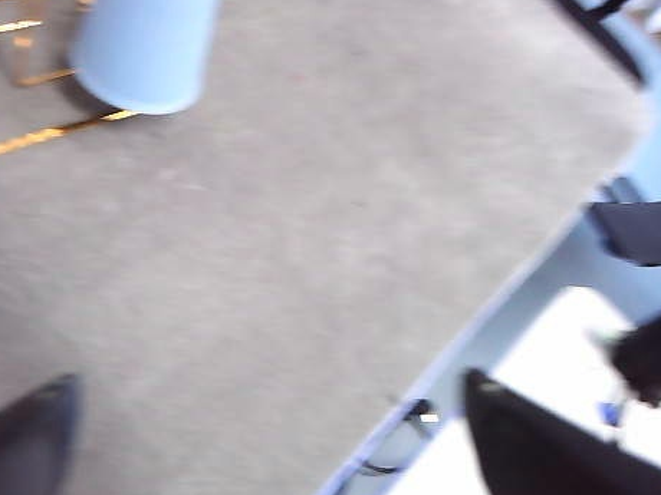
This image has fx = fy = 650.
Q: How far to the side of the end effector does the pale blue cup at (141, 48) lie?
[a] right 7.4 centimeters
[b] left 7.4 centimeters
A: [b] left 7.4 centimeters
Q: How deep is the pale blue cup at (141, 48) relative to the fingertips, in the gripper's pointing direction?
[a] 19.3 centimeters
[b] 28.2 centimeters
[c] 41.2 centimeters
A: [b] 28.2 centimeters
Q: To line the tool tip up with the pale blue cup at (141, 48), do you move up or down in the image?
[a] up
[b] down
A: [a] up
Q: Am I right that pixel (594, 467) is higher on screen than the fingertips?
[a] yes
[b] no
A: [b] no
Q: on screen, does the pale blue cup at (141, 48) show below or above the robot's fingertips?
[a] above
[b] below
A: [a] above
